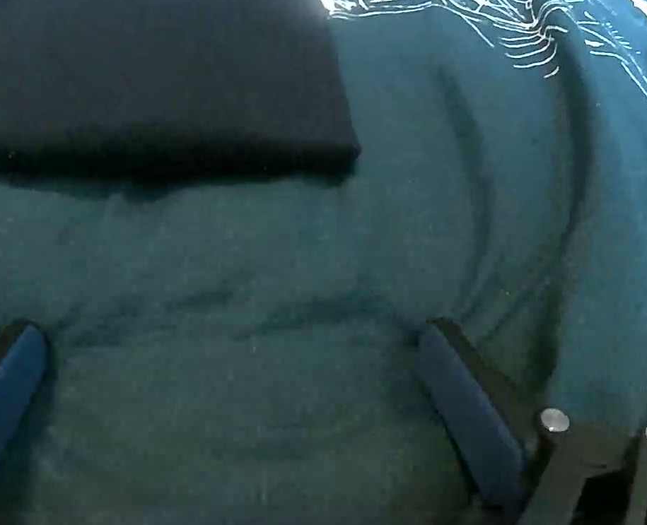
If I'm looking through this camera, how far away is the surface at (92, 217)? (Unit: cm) 9.6cm, roughly.
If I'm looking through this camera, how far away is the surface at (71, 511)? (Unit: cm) 6.6cm, roughly.
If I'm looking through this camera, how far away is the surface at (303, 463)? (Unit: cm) 8.1cm, roughly.
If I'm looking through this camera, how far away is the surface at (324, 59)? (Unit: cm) 12.4cm, roughly.
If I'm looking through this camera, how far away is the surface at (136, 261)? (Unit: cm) 9.3cm, roughly.
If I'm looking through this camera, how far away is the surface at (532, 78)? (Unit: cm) 14.5cm, roughly.
